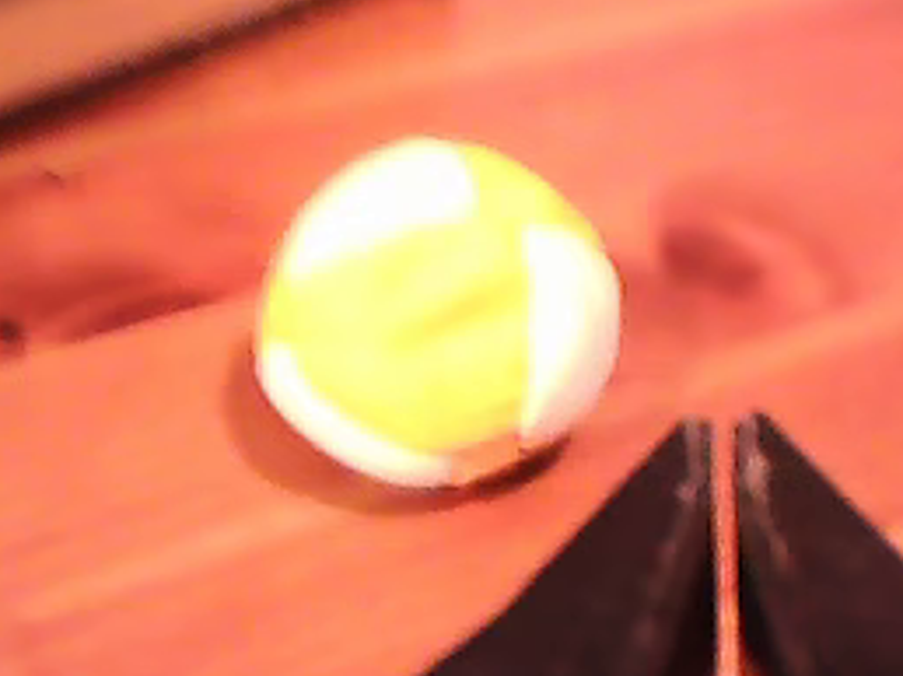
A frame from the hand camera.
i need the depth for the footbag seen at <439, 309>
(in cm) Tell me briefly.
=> Seen from the camera, the footbag seen at <439, 309> lies at a depth of 25.4 centimeters.
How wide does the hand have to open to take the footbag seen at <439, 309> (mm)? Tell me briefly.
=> The width across the footbag seen at <439, 309> works out to 59 millimeters.
